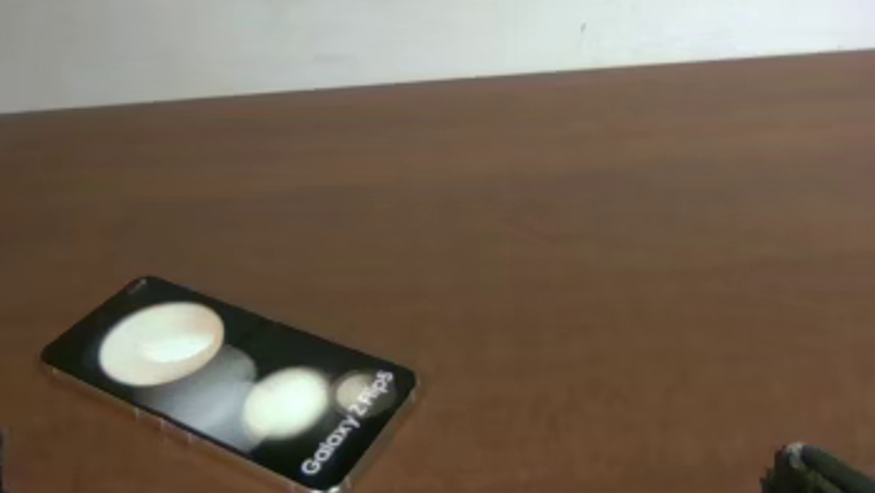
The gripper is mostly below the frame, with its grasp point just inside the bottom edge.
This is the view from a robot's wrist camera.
Query: How far do I need to slide sideways to line up with the phone, in m? Leave out the unit. Count right as positive.
Result: -0.044
Query: How much more must the gripper move forward for its fingers to be level with the phone, in m? Leave out the unit.
Result: 0.198
